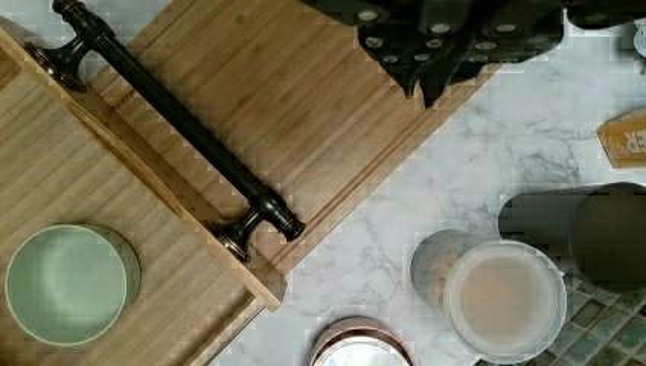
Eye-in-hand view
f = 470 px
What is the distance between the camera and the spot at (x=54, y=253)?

47 centimeters.

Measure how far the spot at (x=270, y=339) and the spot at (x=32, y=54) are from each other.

37 centimeters.

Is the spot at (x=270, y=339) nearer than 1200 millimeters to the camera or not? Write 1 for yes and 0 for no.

1

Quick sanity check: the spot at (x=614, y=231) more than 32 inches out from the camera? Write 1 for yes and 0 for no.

0

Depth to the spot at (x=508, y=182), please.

55 centimeters.

